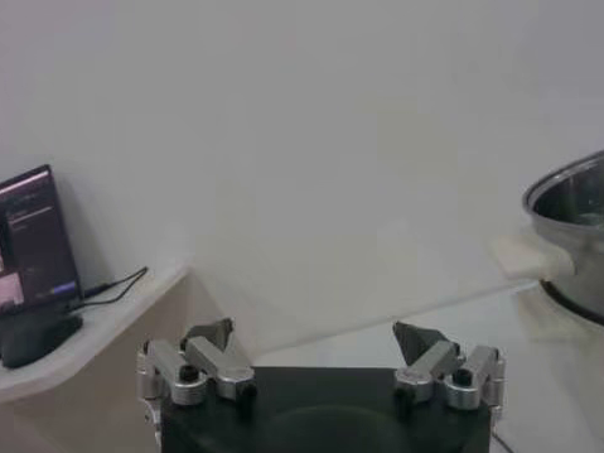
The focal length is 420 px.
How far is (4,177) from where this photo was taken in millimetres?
780

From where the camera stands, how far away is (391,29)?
62.7cm

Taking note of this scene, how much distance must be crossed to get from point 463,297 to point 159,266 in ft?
1.778

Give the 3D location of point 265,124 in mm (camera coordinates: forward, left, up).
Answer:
(684, 61, 168)

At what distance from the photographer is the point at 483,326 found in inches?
23.97

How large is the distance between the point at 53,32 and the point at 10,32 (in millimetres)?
84

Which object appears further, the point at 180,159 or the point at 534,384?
the point at 180,159

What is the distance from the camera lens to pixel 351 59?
2.112 ft

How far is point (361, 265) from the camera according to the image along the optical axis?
2.333ft

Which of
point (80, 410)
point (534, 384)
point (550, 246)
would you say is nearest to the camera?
point (550, 246)

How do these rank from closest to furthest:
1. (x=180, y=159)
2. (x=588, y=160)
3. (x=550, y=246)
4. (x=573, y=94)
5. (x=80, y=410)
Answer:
(x=550, y=246) → (x=588, y=160) → (x=573, y=94) → (x=180, y=159) → (x=80, y=410)

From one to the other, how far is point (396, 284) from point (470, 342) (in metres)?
0.160

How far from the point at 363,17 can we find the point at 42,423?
3.155 ft

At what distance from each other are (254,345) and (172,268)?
0.208 m

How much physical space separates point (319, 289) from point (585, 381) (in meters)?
0.433

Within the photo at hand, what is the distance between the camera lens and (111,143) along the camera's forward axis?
0.731 m

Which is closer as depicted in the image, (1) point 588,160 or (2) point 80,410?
(1) point 588,160

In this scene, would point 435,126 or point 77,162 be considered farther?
point 77,162

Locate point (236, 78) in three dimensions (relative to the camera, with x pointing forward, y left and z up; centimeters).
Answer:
(67.5, 10.7, 24.1)

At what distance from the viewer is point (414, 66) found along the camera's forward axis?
633 mm

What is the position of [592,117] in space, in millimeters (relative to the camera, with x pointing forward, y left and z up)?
(611, -429, 160)

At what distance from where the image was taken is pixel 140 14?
2.222 ft

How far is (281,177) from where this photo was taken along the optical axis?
0.699m
